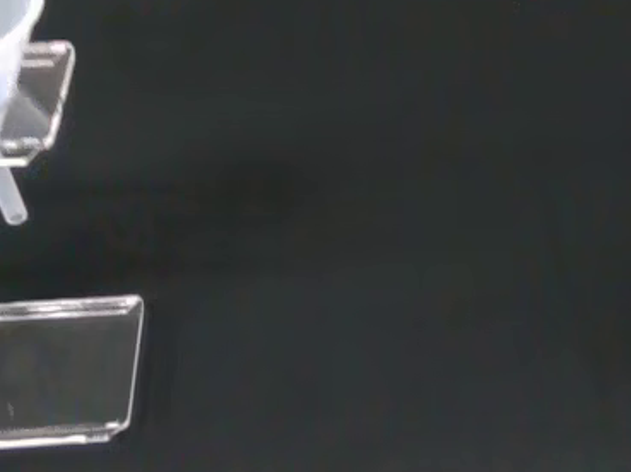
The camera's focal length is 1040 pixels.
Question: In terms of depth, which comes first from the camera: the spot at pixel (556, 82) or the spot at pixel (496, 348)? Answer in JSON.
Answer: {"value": "spot at pixel (496, 348)"}

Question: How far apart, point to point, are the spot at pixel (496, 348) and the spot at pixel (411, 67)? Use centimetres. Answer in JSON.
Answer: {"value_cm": 28.5}

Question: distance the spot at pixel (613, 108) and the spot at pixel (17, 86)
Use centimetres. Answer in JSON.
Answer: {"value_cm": 44.1}

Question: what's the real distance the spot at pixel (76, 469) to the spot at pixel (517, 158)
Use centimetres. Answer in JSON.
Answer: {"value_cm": 35.2}

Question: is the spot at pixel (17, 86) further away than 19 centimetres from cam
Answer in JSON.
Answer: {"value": true}

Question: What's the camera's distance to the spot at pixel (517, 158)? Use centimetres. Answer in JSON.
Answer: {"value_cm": 70.7}

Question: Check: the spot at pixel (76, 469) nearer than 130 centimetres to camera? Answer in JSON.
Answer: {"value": true}

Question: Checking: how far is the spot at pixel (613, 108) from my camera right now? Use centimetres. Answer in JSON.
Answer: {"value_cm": 74.3}

